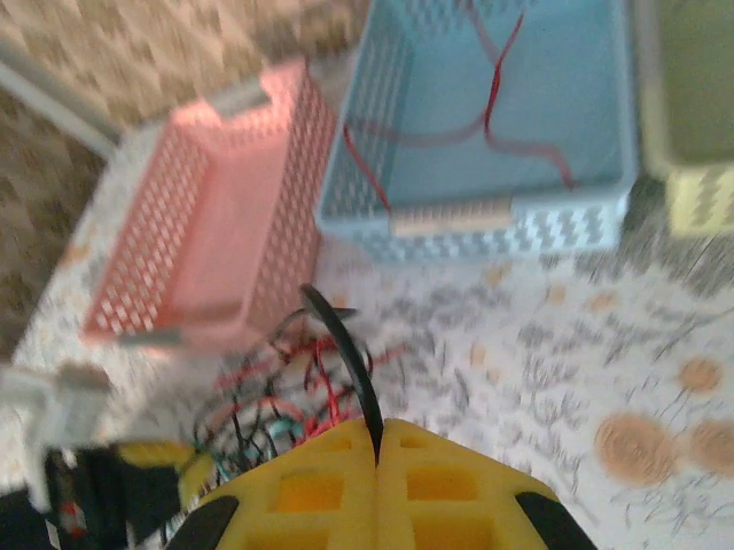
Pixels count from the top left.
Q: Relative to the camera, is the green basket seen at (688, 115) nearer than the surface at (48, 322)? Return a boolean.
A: True
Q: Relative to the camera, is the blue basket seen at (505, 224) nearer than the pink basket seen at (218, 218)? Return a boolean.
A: True
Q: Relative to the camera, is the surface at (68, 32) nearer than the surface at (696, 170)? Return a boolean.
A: False
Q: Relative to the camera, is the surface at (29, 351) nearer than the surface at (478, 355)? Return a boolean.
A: False
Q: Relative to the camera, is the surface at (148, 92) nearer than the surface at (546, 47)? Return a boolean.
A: False
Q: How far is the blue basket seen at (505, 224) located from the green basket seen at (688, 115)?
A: 17.6 centimeters.
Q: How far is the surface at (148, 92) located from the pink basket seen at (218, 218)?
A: 35.6 centimeters.
